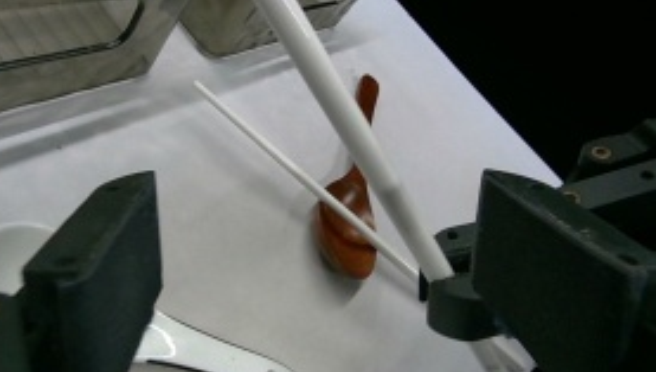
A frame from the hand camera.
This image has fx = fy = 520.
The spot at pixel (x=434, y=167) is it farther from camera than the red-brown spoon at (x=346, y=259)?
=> yep
